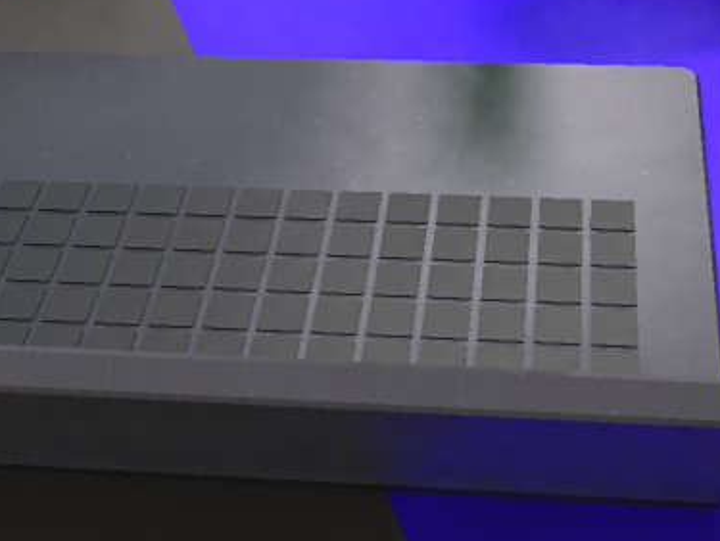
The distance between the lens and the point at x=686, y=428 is twenty-one centimetres.
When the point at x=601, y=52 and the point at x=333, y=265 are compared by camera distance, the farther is the point at x=601, y=52.
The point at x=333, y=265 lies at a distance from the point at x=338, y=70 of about twelve centimetres.
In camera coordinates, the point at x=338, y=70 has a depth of fifty-five centimetres.
